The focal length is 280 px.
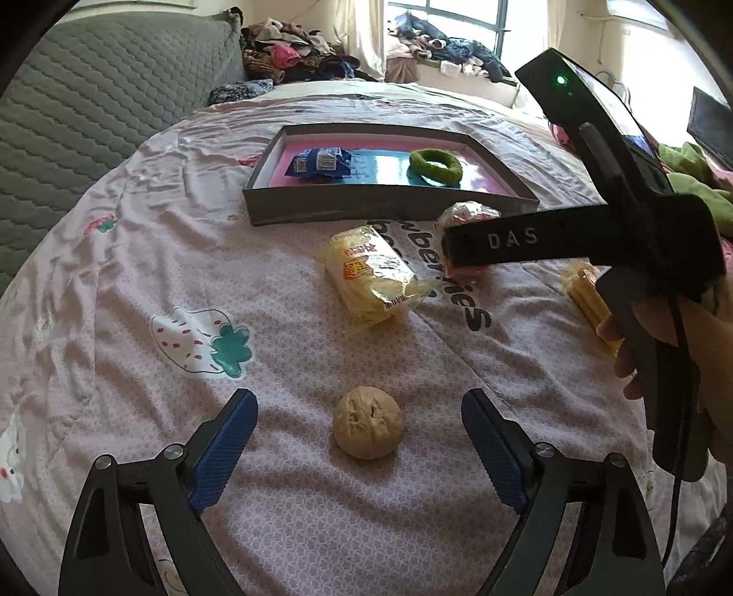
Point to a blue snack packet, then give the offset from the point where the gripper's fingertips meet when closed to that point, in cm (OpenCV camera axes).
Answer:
(319, 162), offset (-4.7, -20.0, 14.4)

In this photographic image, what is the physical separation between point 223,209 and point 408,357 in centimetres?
23.9

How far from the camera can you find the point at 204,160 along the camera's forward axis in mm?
345

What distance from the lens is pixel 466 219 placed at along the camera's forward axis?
0.593 ft

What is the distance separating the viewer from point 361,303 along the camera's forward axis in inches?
6.19

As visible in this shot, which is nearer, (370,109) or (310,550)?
(310,550)

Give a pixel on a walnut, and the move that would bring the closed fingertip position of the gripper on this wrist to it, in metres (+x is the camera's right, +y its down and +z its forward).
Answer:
[369,423], offset (0.003, 0.012, -0.016)

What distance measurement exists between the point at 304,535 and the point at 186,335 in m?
0.127

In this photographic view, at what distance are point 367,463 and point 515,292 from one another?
0.158 m

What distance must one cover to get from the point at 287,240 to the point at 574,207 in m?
0.206

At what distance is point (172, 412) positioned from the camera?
12.1 centimetres

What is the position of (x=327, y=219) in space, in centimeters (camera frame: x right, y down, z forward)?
(-3.2, -8.7, 25.1)

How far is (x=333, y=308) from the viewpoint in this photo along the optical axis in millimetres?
178

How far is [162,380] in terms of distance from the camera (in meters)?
0.131

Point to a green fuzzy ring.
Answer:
(435, 166)

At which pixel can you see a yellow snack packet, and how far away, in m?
(376,275), 0.162 m

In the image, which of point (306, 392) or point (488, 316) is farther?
point (488, 316)

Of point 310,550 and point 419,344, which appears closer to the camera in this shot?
point 310,550

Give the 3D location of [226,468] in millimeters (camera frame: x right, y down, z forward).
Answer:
(-47, 53, 79)

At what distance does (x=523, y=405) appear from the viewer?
0.432ft

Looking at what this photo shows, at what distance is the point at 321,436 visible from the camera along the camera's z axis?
0.405 feet

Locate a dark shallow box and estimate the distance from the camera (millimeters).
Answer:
[367,206], 246 millimeters
